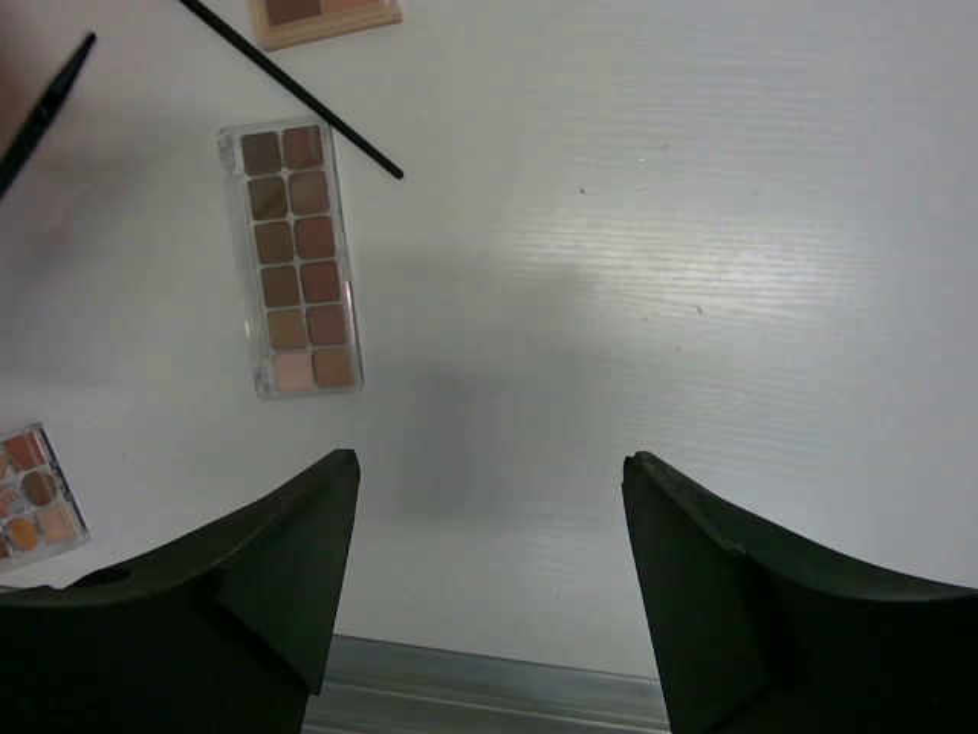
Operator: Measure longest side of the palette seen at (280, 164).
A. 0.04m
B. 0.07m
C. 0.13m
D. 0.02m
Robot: C
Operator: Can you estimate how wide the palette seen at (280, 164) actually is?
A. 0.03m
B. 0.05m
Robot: B
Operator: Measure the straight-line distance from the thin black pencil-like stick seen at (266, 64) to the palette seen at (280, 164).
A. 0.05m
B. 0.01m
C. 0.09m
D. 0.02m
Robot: A
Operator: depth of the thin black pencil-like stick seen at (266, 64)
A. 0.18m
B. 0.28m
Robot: B
